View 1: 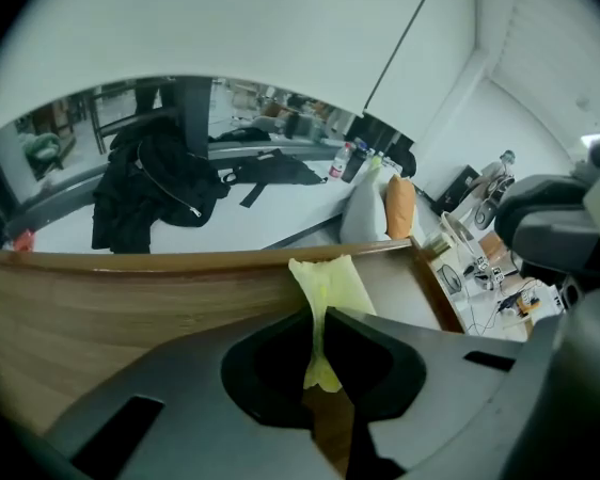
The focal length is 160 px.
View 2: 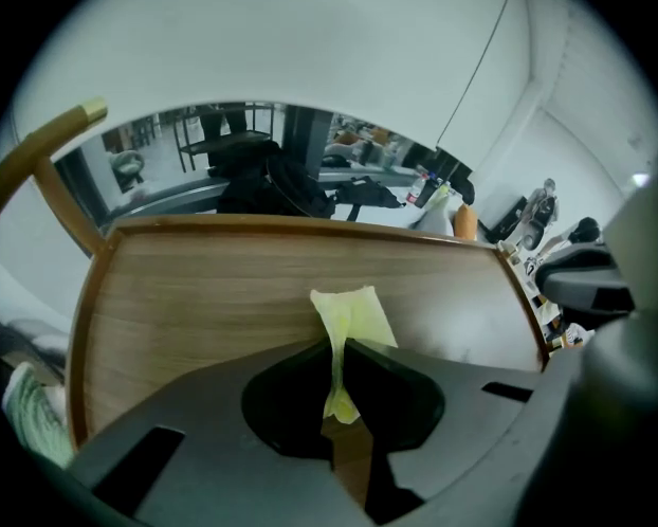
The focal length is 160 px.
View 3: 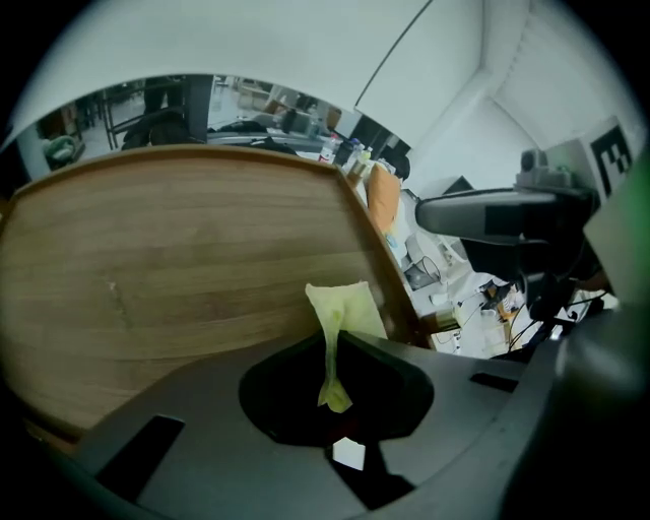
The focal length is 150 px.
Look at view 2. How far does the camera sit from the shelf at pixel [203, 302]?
10.0 centimetres, roughly.
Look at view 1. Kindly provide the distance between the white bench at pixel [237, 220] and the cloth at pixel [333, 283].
It comes to 46.0 centimetres.
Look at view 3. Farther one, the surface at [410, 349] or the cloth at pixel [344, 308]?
Farther: the cloth at pixel [344, 308]
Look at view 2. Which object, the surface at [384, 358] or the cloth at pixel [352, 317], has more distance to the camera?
The cloth at pixel [352, 317] is the more distant one.
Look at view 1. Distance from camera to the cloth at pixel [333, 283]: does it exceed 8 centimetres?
yes
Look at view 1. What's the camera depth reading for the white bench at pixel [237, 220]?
Looks like 50.8 centimetres.
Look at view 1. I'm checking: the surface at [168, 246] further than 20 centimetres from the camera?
yes
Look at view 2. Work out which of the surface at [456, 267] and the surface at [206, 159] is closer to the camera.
Going with the surface at [456, 267].
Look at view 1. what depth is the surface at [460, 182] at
I'd estimate 189.2 centimetres.
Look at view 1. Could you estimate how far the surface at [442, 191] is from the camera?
It's roughly 226.4 centimetres from the lens.
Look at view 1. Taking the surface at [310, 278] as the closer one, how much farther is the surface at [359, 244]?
By about 2.6 centimetres.
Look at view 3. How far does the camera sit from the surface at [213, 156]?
Somewhere near 14.5 centimetres.
